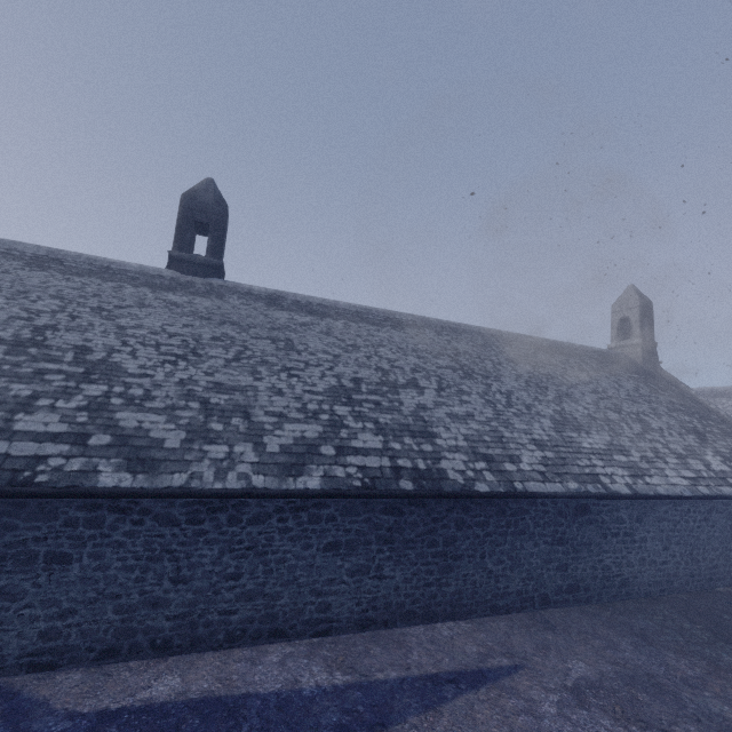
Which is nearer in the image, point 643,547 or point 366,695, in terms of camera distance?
point 366,695

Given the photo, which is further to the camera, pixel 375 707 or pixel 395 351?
pixel 395 351

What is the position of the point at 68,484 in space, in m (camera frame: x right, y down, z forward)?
(-5.01, 1.99, 6.15)

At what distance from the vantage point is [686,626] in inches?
354

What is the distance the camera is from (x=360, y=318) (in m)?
14.9

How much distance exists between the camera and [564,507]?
9820 millimetres

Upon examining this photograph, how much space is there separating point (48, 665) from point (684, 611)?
562 inches

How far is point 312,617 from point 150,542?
11.4 feet

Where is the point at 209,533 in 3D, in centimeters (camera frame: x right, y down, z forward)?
(-295, 316, 691)

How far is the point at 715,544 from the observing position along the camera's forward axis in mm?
11727

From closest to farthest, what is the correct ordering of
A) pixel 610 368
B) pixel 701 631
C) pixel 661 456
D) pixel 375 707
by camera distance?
pixel 375 707, pixel 701 631, pixel 661 456, pixel 610 368

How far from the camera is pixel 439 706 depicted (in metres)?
5.83

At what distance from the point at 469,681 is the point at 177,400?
8012mm

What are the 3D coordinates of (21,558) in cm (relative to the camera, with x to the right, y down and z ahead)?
(-560, 313, 595)

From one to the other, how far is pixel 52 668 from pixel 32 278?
9941 millimetres

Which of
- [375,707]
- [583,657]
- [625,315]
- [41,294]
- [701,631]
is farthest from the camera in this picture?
[625,315]

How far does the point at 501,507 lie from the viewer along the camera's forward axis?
916cm

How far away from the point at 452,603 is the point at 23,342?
38.0ft

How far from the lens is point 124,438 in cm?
716

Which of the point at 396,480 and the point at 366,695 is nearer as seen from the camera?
the point at 366,695

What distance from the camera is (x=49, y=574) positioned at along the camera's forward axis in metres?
6.05

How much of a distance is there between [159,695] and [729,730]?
8.95 m

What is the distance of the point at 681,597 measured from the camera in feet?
34.8
